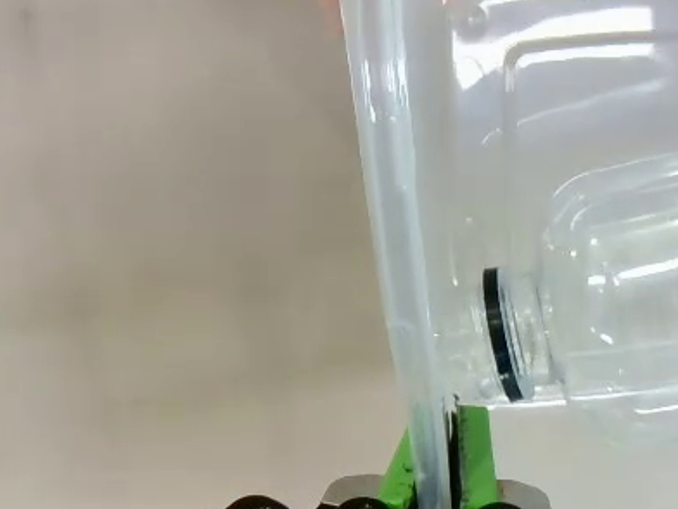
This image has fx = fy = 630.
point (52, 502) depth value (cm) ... 36.5
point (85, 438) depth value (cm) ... 35.0
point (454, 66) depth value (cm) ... 26.8
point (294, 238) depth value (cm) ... 31.3
